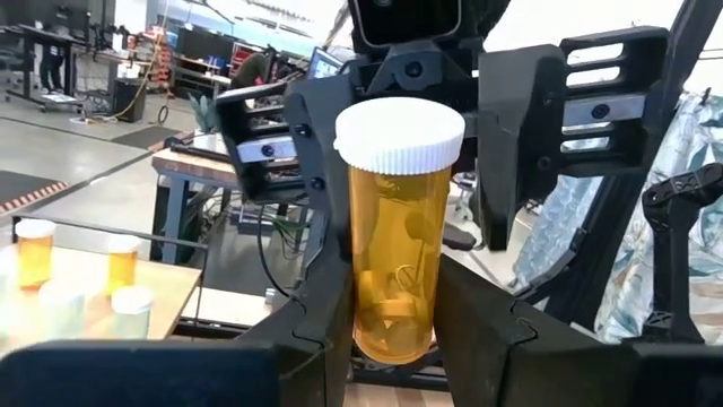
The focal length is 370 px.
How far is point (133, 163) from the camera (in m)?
3.750
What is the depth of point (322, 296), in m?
0.075
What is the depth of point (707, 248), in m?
2.078
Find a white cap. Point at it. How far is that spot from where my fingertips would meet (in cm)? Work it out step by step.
Where the fingertips would meet: pixel (397, 270), depth ≈ 11.0 cm
White cap: pixel (400, 133), depth ≈ 7.5 cm
Ahead = object depth − fingertip depth = 7.5 − 11.0 = -3.5 cm
Right of the fingertips ≈ -0.3 cm
Down from the fingertips ≈ -3.4 cm
Total distance = √(ahead² + right² + down²) = √((-3.5)² + (-0.3)² + (-3.4)²) = 4.9 cm
